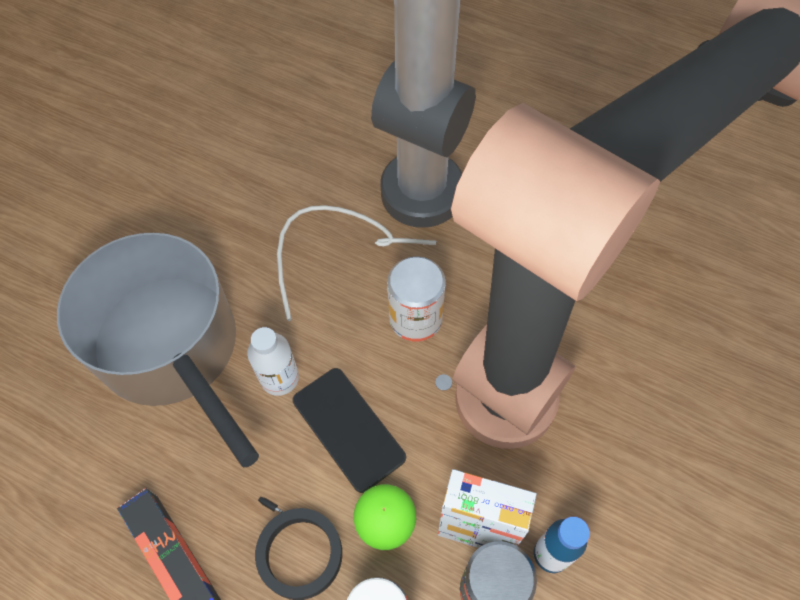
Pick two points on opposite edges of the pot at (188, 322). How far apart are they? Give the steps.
Real span ≈ 19.4 cm
Edge pixels: (142, 404), (216, 275)
Span in the image = √((216 - 142)² + (404 - 275)²) = 149 px
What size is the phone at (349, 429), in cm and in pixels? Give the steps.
Real span ≈ 15.8 cm
Edge pixels: (314, 381), (384, 477)
Span in the image = √((384 - 314)² + (477 - 381)²) = 119 px
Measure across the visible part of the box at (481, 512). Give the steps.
Real span ≈ 8.8 cm
Edge pixels: (444, 502), (529, 526)
Span in the image = √((529 - 444)² + (526 - 502)²) = 88 px
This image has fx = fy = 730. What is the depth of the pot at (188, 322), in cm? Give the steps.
Distance = focal length · real span / span in the image = 730 · 19.4 / 149 = 95.0 cm
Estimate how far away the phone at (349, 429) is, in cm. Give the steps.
Distance = focal length · real span / span in the image = 730 · 15.8 / 119 = 96.9 cm
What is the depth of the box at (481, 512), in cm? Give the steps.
Distance = focal length · real span / span in the image = 730 · 8.8 / 88 = 73.0 cm
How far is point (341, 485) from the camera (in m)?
0.91
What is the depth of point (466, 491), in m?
0.74
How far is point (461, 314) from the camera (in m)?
1.02
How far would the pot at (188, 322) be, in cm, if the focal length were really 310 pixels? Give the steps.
Distance = focal length · real span / span in the image = 310 · 19.4 / 149 = 40.4 cm
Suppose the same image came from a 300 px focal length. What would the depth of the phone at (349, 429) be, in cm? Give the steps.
Distance = focal length · real span / span in the image = 300 · 15.8 / 119 = 39.8 cm
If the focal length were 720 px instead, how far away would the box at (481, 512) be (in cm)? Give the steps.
Distance = focal length · real span / span in the image = 720 · 8.8 / 88 = 72.0 cm
